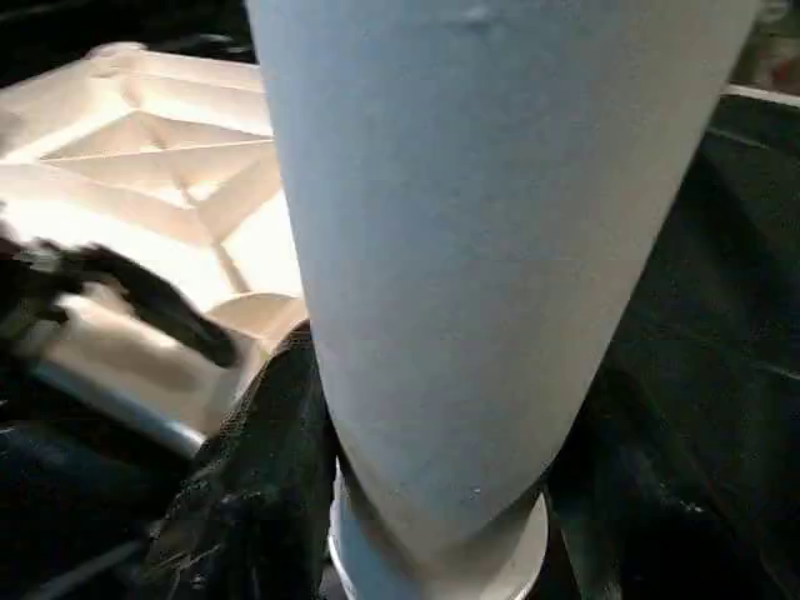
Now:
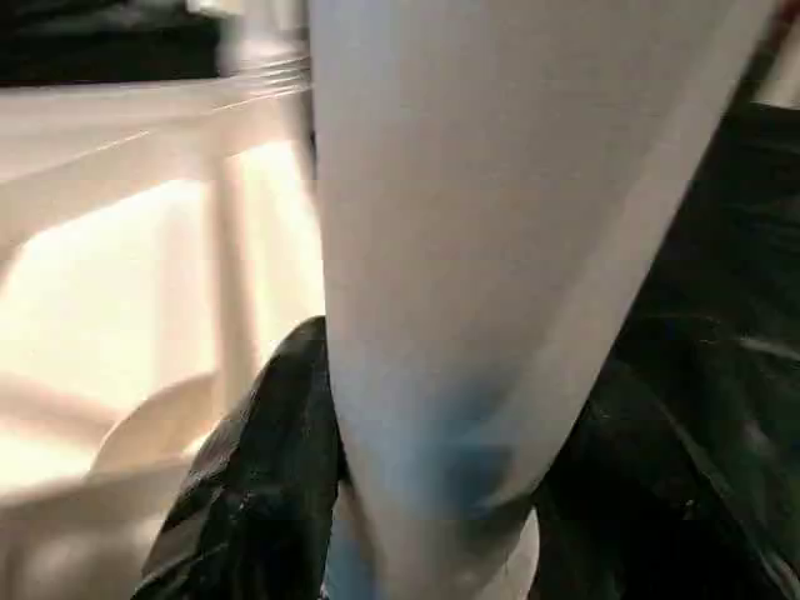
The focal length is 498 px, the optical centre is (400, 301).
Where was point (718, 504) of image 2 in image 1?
on the gripper
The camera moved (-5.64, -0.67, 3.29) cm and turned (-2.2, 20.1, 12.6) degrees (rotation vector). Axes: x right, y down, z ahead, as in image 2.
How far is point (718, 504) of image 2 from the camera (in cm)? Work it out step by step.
Match in image 1: it moves with the camera, so can't triangulate
Estimated depth ≈ 6.3 cm
